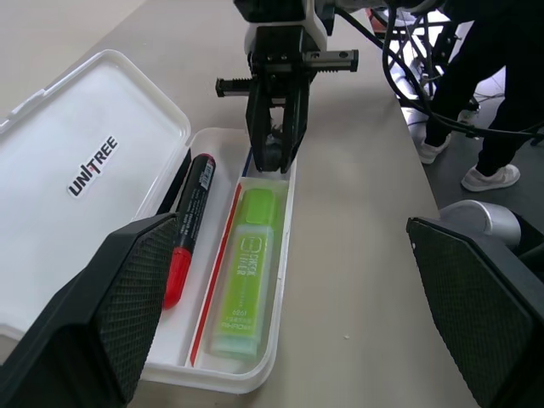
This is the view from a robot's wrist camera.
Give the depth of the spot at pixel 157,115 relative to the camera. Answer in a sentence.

The depth is 261 mm.

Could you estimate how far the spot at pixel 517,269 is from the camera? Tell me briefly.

Looks like 66 mm.

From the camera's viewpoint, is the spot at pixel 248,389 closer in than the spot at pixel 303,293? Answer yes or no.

Yes.

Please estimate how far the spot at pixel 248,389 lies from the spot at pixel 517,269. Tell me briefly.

~126 mm

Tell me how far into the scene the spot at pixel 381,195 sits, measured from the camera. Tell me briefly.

254 mm from the camera.

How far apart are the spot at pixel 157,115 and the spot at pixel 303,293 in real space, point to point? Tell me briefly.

Close to 176 mm.

